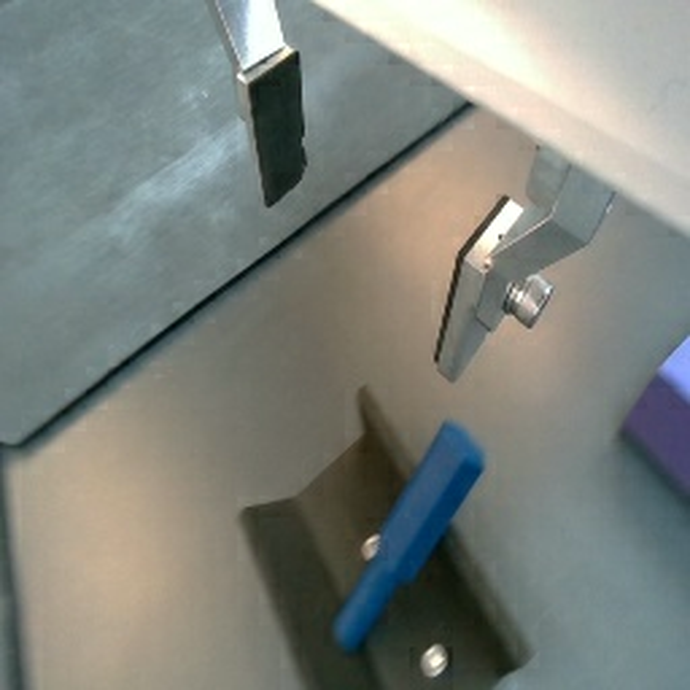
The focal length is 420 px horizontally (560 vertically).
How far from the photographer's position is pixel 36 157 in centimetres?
29.9

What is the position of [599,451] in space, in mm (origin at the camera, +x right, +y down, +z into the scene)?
(155, 47, 246)

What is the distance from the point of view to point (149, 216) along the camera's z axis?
0.319 m

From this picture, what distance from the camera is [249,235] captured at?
1.113ft

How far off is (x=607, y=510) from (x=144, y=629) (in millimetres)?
269

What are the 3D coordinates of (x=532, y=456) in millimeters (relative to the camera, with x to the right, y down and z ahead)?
(117, 51, 251)

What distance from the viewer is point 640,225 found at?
1.009 ft

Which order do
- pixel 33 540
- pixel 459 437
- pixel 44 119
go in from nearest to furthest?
pixel 459 437, pixel 33 540, pixel 44 119

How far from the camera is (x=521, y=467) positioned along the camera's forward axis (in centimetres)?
24.9

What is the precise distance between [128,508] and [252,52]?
234 millimetres

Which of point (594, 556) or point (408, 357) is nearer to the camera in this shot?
point (594, 556)

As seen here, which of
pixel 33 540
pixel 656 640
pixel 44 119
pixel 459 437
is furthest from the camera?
pixel 44 119

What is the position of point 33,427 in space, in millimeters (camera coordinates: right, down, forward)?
(-222, 45, 305)

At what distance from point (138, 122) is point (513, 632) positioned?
0.341m

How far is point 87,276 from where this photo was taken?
310mm

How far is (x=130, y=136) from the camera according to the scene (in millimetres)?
314

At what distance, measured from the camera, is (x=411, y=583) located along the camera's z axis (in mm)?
226

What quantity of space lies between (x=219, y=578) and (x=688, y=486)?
0.862ft

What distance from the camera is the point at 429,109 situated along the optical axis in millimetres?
375

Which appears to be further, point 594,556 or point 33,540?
point 33,540

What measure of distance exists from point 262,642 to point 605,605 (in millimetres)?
181

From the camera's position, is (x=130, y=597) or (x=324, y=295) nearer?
(x=130, y=597)

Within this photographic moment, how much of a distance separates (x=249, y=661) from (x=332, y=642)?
0.055m
